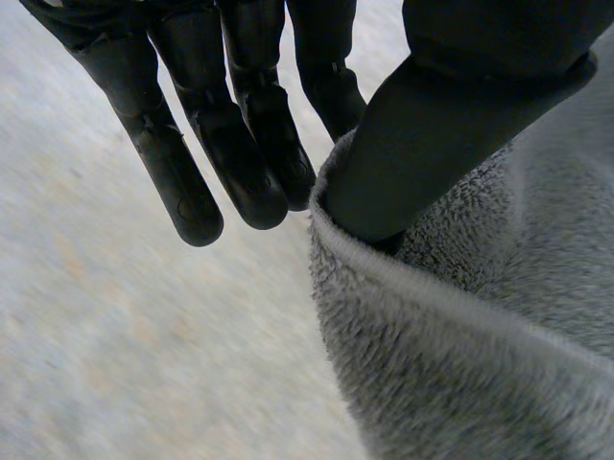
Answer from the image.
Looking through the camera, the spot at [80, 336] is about 60.8 cm away.
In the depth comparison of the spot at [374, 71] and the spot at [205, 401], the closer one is the spot at [205, 401].
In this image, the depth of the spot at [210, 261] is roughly 66.9 cm.
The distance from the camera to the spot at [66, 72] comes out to 72.0 cm.
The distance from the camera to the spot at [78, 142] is 69.0 cm.
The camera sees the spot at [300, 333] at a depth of 65.9 cm.
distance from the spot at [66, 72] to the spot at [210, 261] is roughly 46.7 cm
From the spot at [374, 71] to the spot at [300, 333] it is 58.0 cm.
